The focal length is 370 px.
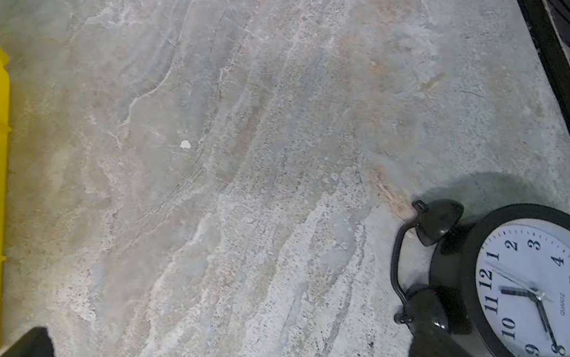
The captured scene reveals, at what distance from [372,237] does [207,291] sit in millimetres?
126

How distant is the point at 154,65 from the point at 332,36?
0.16 m

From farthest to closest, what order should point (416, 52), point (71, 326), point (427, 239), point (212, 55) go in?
point (416, 52) → point (212, 55) → point (427, 239) → point (71, 326)

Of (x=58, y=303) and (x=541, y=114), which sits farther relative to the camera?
(x=541, y=114)

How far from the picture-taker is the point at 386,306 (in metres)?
0.28

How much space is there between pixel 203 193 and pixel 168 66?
0.12m

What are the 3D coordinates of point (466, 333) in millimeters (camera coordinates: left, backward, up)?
(-107, -256, -86)

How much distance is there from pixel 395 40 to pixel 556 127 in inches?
5.55

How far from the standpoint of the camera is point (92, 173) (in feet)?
0.91

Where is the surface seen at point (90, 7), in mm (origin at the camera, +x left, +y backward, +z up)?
(188, -319, 155)

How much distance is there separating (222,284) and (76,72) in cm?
21.4

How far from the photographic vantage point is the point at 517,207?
26.6 centimetres

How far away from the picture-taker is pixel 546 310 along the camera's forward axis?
0.26 metres

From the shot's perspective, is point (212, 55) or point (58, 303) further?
point (212, 55)

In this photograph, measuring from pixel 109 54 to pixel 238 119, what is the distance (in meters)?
0.13

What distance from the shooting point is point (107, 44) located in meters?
0.31

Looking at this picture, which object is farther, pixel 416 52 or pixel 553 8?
pixel 553 8

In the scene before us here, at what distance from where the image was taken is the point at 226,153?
0.974 ft

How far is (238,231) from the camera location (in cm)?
28.2

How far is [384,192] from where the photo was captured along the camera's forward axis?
30.4 centimetres

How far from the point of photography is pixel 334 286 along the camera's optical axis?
0.28 metres

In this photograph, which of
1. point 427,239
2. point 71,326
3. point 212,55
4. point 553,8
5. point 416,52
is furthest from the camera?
point 553,8

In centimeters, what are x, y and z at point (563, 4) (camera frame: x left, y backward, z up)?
(-28.5, -41.5, 17.2)
